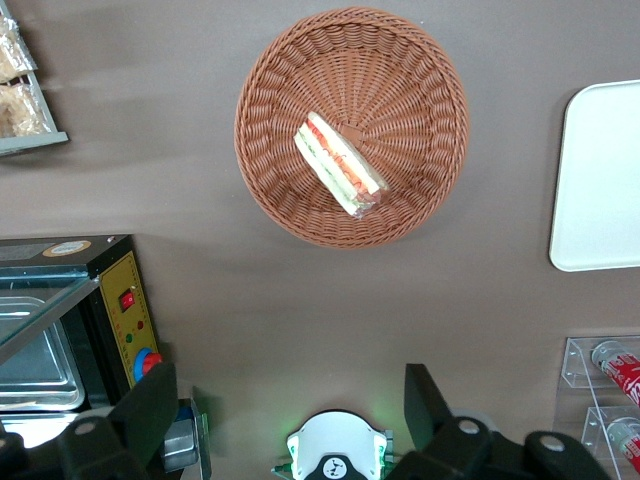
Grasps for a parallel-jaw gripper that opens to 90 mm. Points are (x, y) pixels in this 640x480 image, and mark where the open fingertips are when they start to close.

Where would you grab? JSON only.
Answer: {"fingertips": [[323, 206], [373, 150]]}

